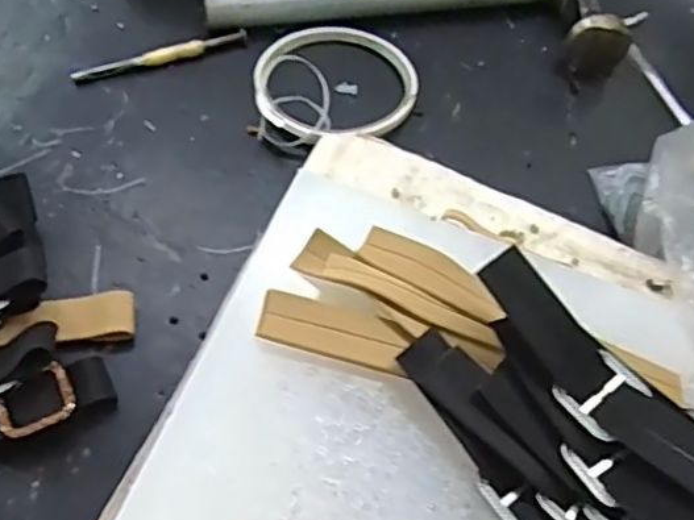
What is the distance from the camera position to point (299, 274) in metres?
0.294

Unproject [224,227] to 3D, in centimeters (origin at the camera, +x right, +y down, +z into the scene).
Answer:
(-5.8, -1.6, 35.8)

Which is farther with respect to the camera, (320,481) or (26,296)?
(26,296)

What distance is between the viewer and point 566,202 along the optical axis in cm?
39.2

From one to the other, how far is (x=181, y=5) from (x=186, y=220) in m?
0.143

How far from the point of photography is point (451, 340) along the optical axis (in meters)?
0.272

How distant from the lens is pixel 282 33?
42.0cm

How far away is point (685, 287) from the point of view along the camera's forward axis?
0.300 meters

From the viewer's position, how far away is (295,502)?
0.249 meters

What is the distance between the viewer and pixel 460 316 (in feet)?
0.902

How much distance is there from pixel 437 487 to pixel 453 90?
0.787ft

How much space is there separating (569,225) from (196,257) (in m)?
0.172

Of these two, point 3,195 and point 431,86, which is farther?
point 431,86

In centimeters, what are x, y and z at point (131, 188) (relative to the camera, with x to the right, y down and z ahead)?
(-10.4, -3.4, 36.4)

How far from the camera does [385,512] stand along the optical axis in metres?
0.251

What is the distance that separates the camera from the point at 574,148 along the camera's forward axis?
1.346 ft

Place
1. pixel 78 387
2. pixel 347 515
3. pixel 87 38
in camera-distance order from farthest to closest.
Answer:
pixel 87 38, pixel 78 387, pixel 347 515

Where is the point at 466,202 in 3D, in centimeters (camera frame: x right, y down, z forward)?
(5.5, -2.6, 34.5)

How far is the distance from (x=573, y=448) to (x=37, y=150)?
277 millimetres

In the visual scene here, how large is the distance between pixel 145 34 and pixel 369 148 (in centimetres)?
15.1

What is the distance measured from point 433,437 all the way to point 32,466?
0.154m

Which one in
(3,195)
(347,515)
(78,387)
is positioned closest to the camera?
(347,515)
